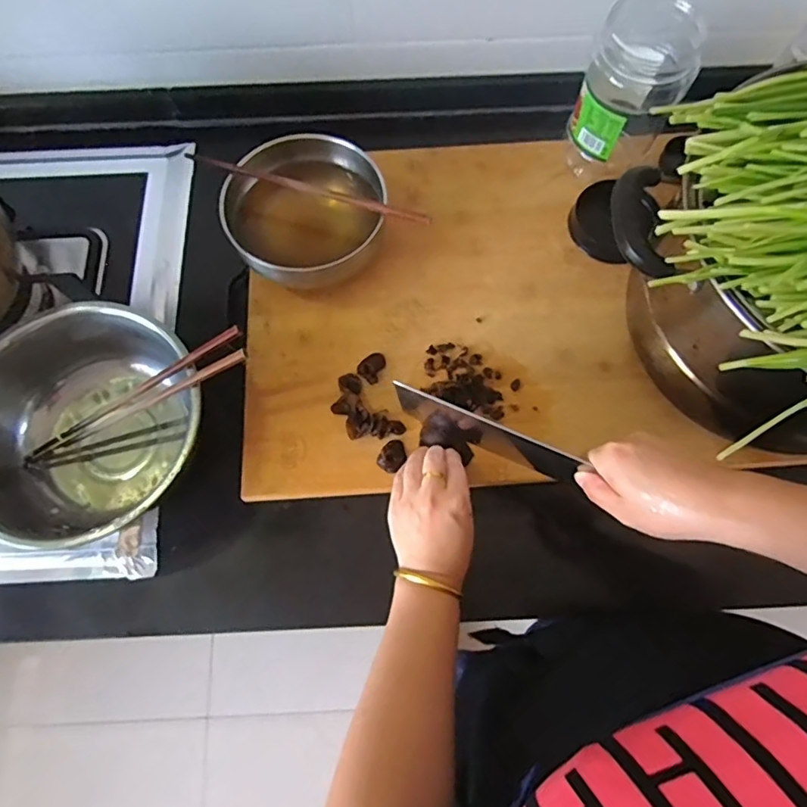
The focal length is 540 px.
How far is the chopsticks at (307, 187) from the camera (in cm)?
50.3
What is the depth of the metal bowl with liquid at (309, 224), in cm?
53.3
